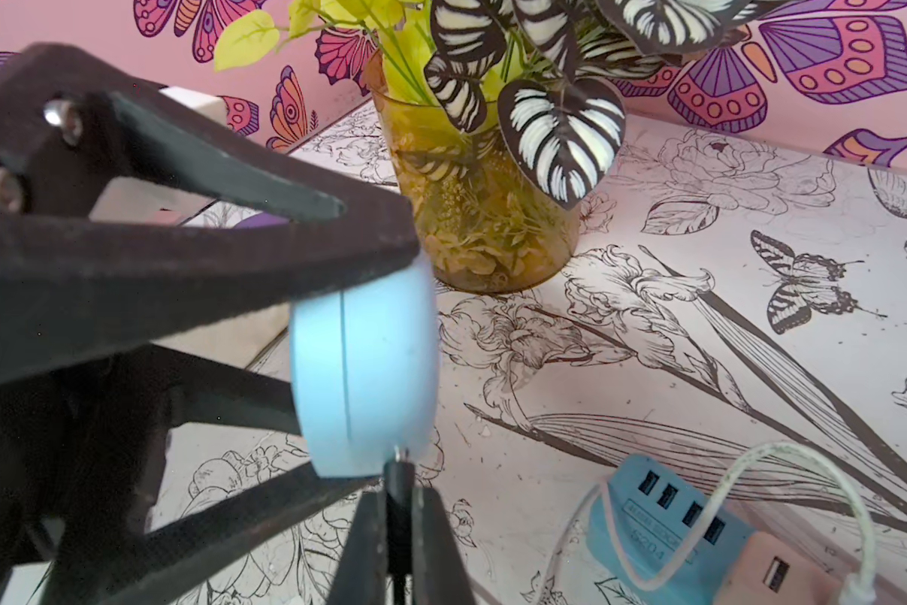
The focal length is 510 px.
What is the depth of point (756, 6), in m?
0.227
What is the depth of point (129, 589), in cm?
10.2
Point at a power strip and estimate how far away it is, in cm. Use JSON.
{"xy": [657, 502], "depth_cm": 25.2}
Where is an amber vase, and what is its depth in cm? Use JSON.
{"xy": [497, 236], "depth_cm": 38.6}
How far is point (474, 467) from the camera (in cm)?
31.3
